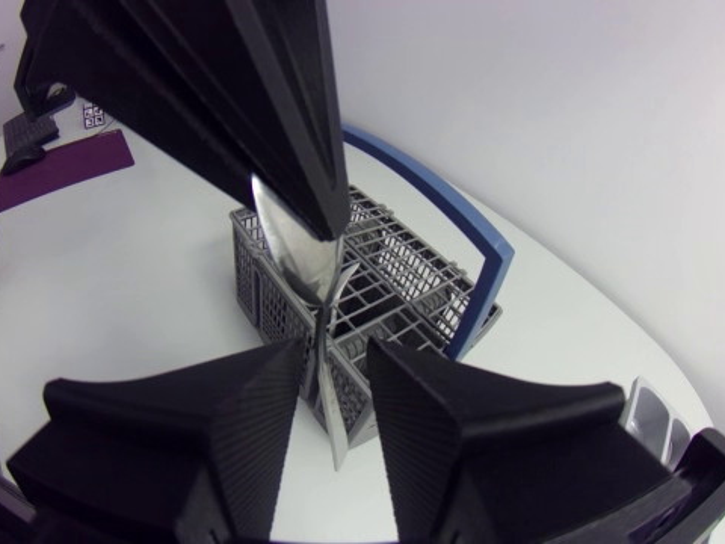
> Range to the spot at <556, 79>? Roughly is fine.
roughly 0.48 metres
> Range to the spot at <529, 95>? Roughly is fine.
roughly 0.53 metres
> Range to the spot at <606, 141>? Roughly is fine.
roughly 0.46 metres
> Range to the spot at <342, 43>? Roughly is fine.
roughly 0.79 metres
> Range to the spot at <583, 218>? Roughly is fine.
roughly 0.56 metres
